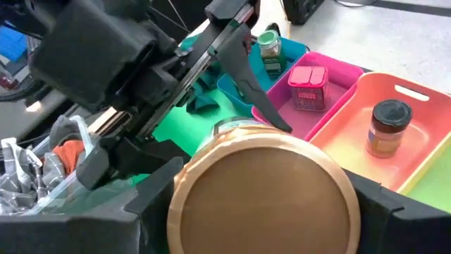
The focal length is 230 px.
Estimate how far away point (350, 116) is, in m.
0.42
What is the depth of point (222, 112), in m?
0.57
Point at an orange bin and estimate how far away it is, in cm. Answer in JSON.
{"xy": [340, 137], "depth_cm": 41.7}
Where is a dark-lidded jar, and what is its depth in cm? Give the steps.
Pixel: (268, 41)
Edge pixels: (261, 57), (282, 51)
Apparent size = √((282 - 261)² + (57 - 51)²) = 22 px
Real size ≈ 4.8 cm
Distance = focal length × real size / apparent size = 230 × 4.8 / 22 = 50.2 cm
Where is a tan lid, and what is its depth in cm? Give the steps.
Pixel: (265, 197)
Edge pixels: (176, 190), (353, 190)
Apparent size = 353 - 176 = 177 px
Real size ≈ 5.9 cm
Distance = focal length × real size / apparent size = 230 × 5.9 / 177 = 7.7 cm
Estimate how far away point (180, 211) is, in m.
0.08
